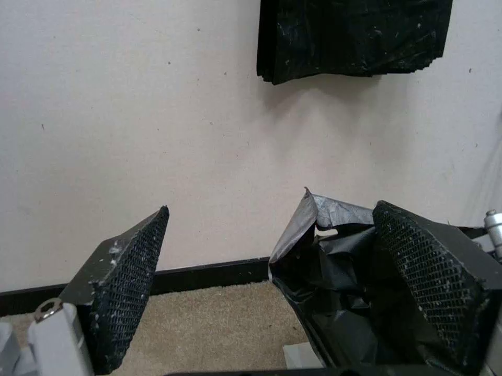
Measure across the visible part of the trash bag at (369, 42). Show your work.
True span ~ 31.7 cm
Opposite edges: (258, 42), (445, 42)
Apparent span = 445 - 258 = 187 px
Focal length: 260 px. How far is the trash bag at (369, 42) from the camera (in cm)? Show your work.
Depth = focal length * true span / apparent span = 260 * 31.7 / 187 = 44.1 cm
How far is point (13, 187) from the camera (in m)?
0.534
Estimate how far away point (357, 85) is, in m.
0.535
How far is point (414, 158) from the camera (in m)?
0.607
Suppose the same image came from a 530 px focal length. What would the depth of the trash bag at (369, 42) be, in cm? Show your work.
Depth = focal length * true span / apparent span = 530 * 31.7 / 187 = 89.8 cm
